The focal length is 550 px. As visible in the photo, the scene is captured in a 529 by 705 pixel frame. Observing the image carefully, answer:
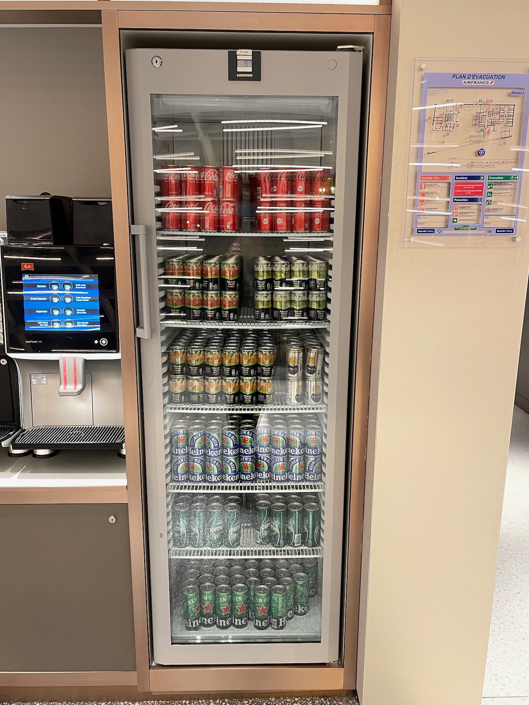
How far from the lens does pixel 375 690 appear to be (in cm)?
192

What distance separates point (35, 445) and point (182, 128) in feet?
4.06

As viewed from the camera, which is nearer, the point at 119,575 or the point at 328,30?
the point at 328,30

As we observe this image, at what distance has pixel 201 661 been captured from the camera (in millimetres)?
2045

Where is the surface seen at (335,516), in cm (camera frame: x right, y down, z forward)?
(26, 59, 196)

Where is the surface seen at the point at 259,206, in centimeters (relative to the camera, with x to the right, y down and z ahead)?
(-2, -51, 193)

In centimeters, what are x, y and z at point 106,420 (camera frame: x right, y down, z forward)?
(-63, 27, 218)

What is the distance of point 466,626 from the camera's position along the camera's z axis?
74.5 inches

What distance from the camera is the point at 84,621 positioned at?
199 centimetres

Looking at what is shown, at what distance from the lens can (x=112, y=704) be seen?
2084 millimetres

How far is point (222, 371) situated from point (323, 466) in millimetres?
524

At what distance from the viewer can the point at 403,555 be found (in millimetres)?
1839

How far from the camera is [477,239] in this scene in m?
1.66

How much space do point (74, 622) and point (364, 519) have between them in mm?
1132

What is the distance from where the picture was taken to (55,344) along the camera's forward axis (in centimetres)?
195

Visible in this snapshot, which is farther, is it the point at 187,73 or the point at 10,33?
the point at 10,33

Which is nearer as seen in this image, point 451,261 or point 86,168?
point 451,261

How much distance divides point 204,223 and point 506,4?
109 cm

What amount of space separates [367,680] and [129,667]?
2.88 ft

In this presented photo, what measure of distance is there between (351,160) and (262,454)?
3.63 ft

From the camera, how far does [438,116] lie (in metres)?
1.60
